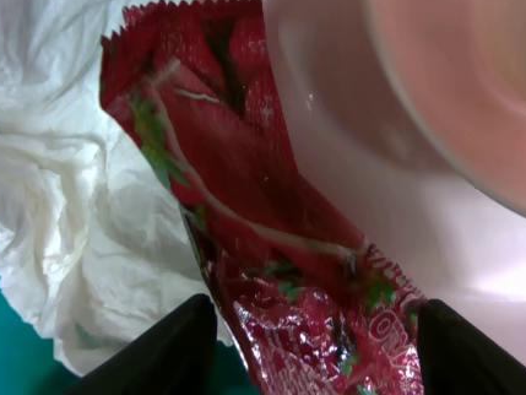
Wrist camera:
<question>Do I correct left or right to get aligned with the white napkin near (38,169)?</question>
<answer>From the hand's current position, the white napkin near (38,169) is to the left.</answer>
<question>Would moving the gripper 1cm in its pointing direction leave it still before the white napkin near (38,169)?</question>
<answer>yes</answer>
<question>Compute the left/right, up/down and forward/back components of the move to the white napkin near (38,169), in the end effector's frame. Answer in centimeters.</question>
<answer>In the end effector's own frame, reaching the white napkin near (38,169) takes a move of 7.4cm to the left, 2.7cm up and 2.5cm forward.</answer>
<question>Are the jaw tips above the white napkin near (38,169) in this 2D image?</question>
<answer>No.</answer>
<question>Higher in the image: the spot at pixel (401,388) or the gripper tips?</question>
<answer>The gripper tips are higher in the image.</answer>
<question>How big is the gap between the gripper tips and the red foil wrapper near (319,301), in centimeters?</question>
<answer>The distance from the fingertips to the red foil wrapper near (319,301) is 0.7cm.</answer>
